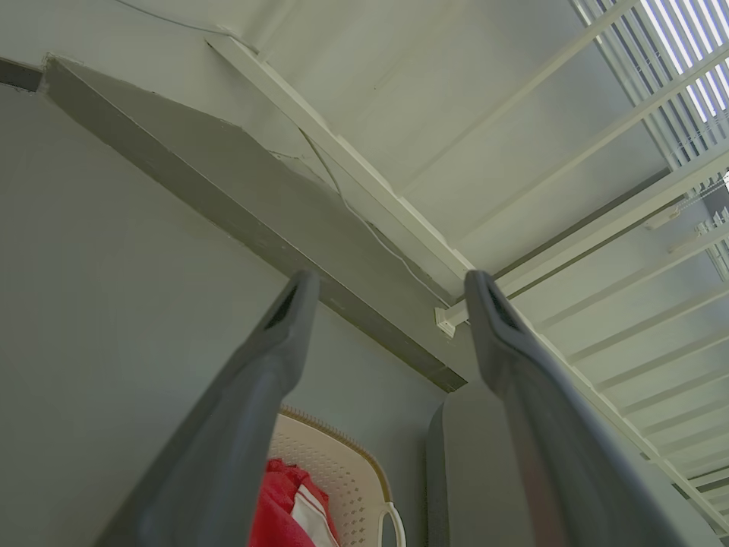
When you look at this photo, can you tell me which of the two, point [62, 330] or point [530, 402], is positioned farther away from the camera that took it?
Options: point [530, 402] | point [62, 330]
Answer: point [62, 330]
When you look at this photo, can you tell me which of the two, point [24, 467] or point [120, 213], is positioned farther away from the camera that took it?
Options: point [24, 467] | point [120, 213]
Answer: point [120, 213]
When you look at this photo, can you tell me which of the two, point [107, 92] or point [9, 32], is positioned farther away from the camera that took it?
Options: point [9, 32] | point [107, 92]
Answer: point [107, 92]
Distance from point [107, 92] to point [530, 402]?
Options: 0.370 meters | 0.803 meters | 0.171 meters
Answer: 0.803 meters
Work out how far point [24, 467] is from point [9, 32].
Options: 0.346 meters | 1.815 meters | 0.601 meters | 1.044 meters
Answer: 0.601 meters
